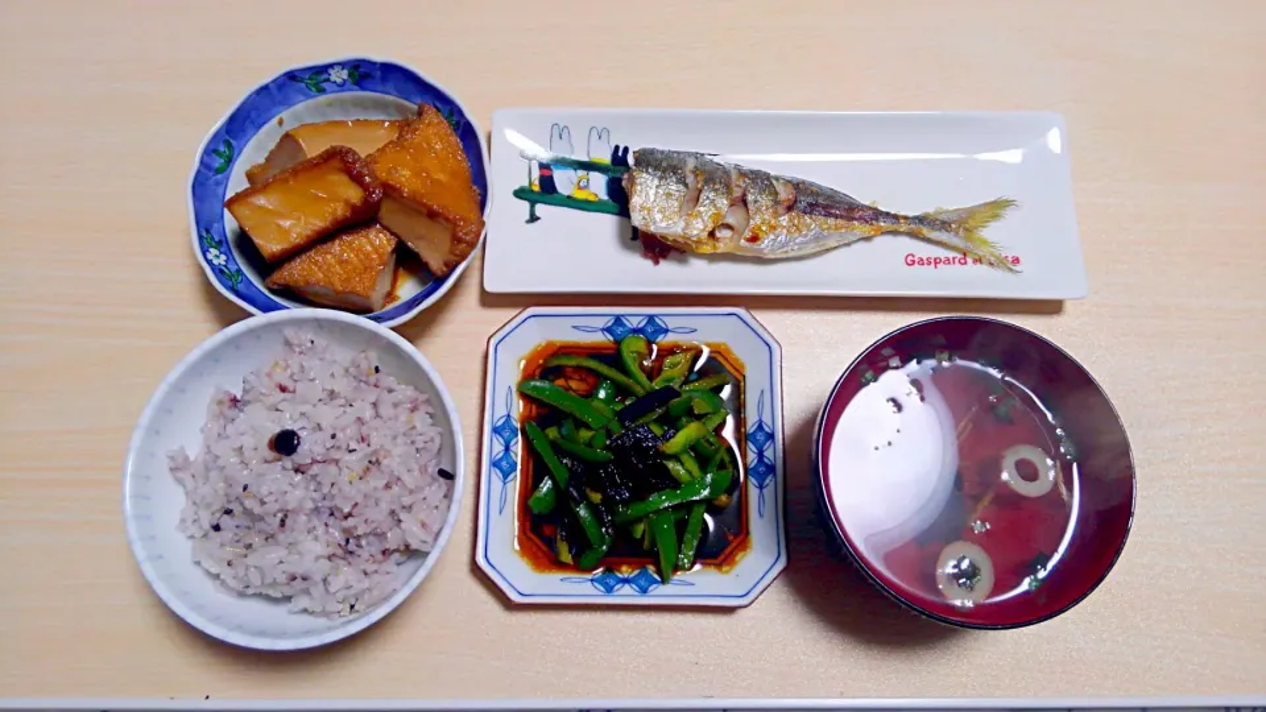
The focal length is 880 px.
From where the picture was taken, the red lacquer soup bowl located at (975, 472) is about 307 mm away.
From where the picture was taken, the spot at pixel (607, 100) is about 394 mm away.
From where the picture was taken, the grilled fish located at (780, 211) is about 364 mm away.
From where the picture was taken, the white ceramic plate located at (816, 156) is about 389 mm away.
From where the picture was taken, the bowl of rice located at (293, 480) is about 302 mm away.
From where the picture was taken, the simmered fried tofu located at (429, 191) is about 324 mm away.
